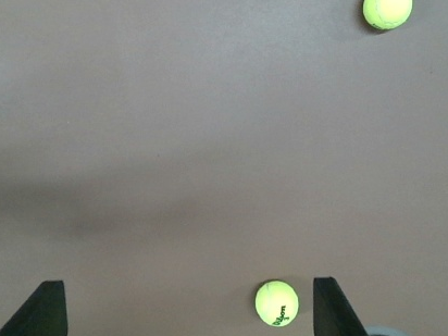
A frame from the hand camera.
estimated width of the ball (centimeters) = 7.1
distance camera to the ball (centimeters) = 64.3
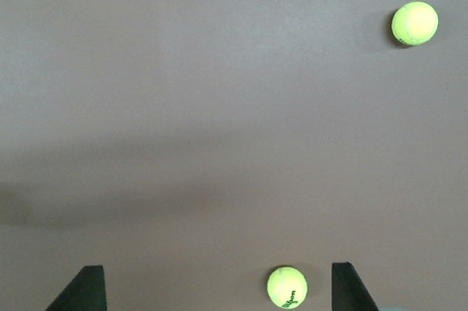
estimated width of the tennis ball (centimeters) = 7.1
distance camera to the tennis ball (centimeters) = 63.7
